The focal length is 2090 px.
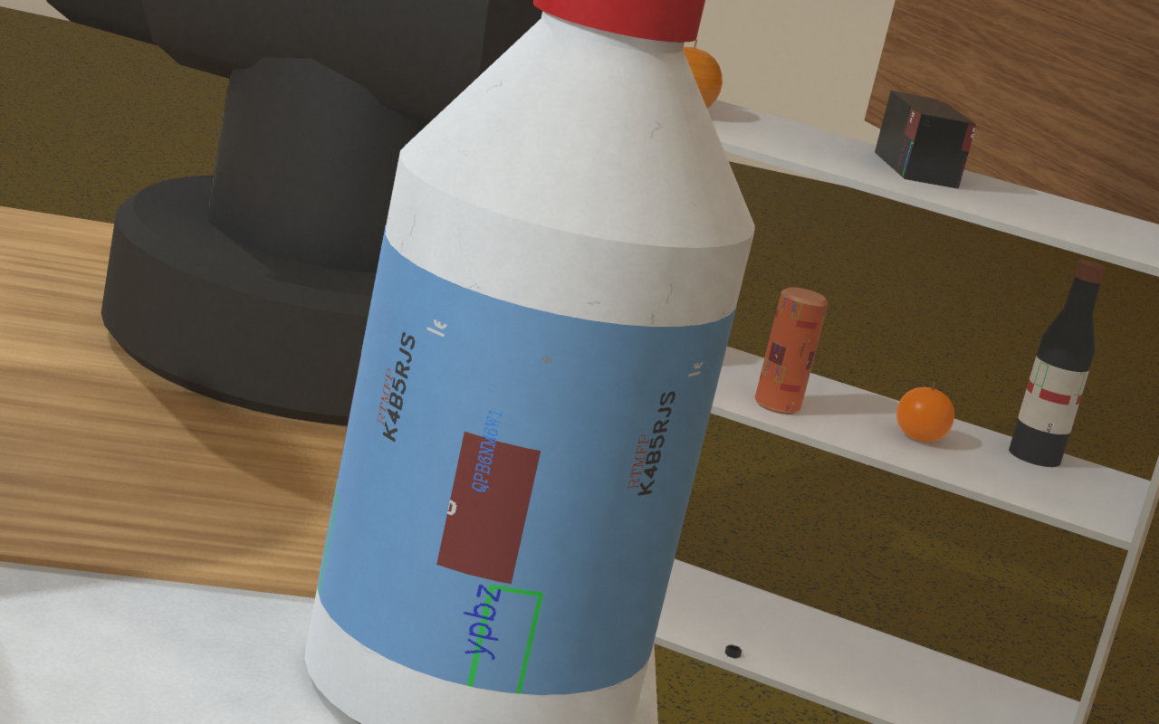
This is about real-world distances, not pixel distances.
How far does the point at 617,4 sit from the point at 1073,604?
2.534 metres

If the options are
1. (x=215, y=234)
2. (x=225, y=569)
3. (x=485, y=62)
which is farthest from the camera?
(x=215, y=234)

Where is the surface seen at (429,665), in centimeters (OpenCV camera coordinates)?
(-2.7, 5.5, 37.9)

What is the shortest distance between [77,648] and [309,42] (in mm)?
181

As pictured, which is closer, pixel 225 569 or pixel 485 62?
pixel 225 569

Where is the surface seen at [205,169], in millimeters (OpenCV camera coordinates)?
(-706, -363, 3939)

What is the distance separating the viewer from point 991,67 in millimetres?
5472

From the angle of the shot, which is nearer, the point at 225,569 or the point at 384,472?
the point at 384,472

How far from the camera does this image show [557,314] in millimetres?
357

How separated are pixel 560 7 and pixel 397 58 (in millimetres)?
151

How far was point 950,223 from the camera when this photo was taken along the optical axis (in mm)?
4915

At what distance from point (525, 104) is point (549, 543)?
7.7 centimetres

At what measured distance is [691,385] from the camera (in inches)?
14.74

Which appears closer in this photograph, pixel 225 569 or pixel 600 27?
pixel 600 27

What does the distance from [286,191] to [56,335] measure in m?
0.075

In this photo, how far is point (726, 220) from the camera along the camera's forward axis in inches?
14.53

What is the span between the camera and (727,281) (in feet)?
1.220

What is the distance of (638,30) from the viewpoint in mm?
360

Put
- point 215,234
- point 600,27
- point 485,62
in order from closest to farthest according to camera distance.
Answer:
point 600,27
point 485,62
point 215,234

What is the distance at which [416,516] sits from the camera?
1.224 ft

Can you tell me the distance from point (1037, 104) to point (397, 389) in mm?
5105

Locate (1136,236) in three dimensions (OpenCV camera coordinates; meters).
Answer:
(0.592, -0.133, 2.219)

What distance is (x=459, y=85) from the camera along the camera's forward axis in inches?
19.96
